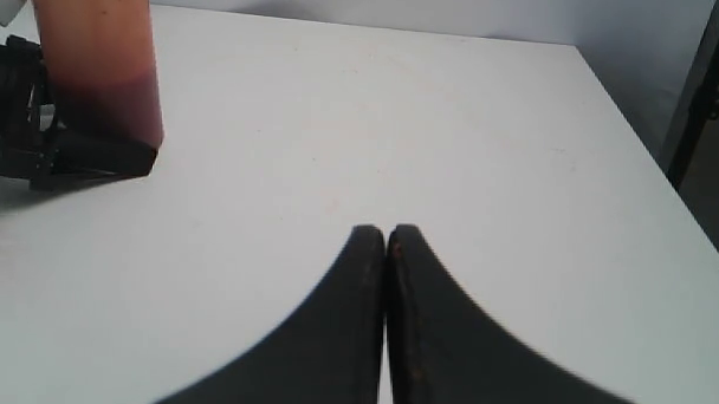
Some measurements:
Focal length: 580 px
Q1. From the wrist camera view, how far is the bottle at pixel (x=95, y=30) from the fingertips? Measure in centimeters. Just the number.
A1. 33.4

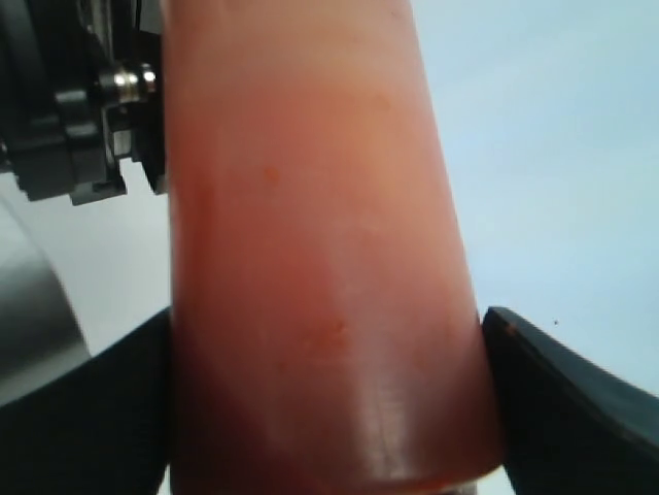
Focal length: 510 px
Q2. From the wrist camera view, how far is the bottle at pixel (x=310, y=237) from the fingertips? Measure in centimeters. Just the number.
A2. 4.3

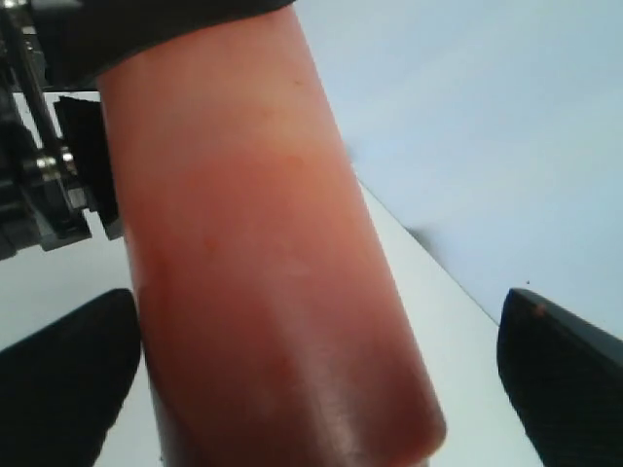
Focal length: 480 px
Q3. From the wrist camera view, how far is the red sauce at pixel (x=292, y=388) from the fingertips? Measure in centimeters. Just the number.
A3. 3.1

